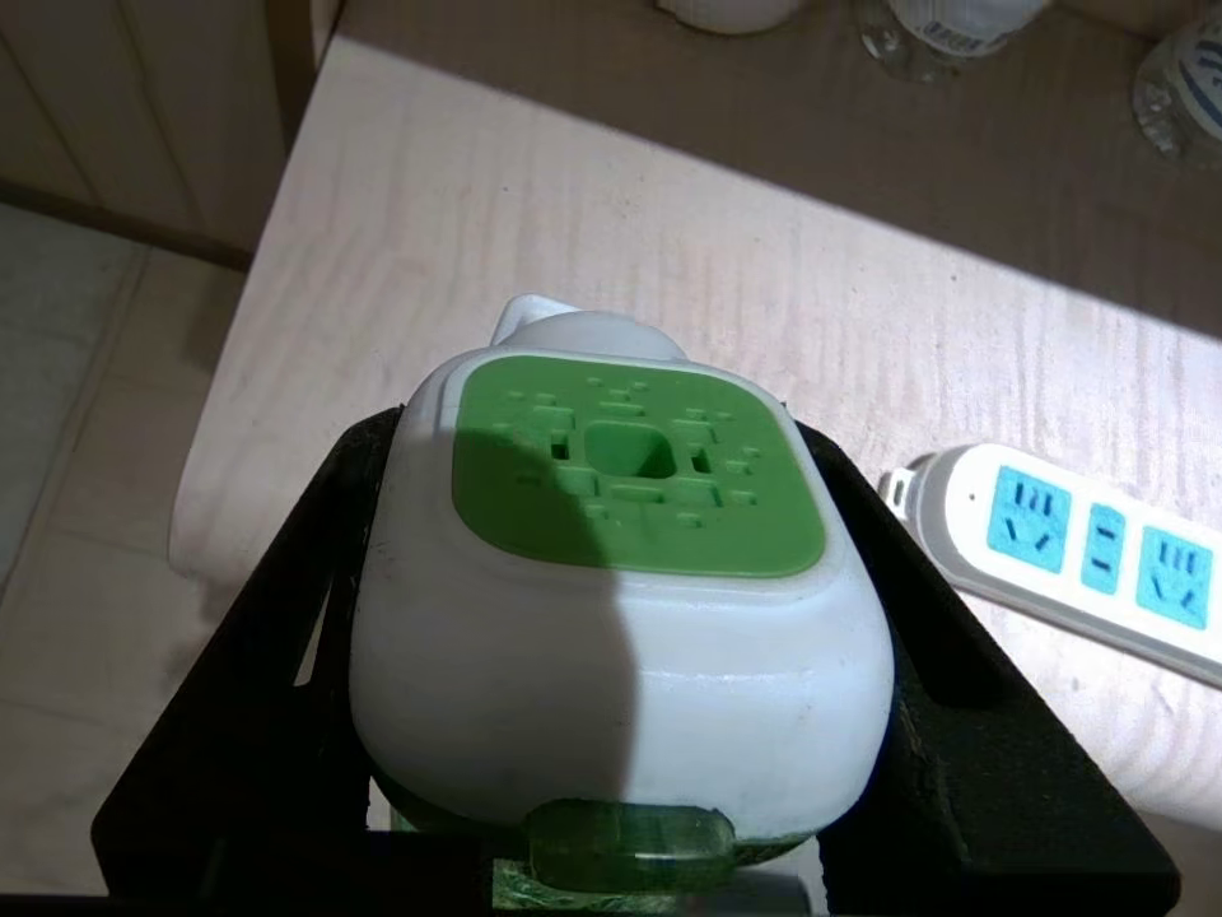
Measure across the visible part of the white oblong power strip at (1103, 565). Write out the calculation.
Physical span ≈ 5.5 cm
Edges: (1079, 630), (1130, 496)
Span in the image = √((1130 − 1079)² + (630 − 496)²) = 143 px
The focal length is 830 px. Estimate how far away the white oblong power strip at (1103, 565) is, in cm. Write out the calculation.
Depth = focal length × physical span / span in the image = 830 × 5.5 / 143 = 31.9 cm
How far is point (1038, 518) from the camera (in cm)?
30.8
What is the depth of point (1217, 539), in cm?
32.1
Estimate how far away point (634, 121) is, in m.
0.344
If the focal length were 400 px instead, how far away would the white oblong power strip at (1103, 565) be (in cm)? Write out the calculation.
Depth = focal length × physical span / span in the image = 400 × 5.5 / 143 = 15.4 cm
